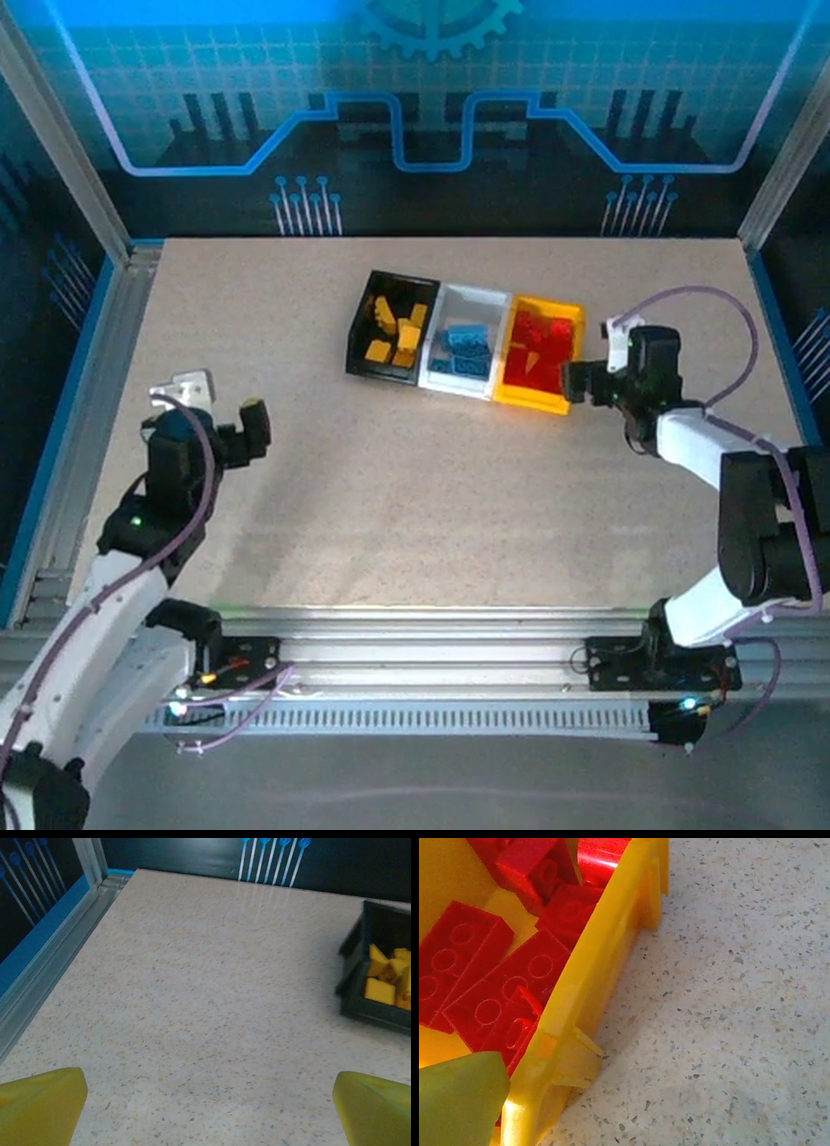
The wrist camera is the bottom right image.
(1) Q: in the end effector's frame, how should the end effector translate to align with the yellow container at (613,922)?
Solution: 19 mm left, then 28 mm up
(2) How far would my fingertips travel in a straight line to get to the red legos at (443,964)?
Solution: 137 mm
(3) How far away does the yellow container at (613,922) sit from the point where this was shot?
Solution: 118 mm
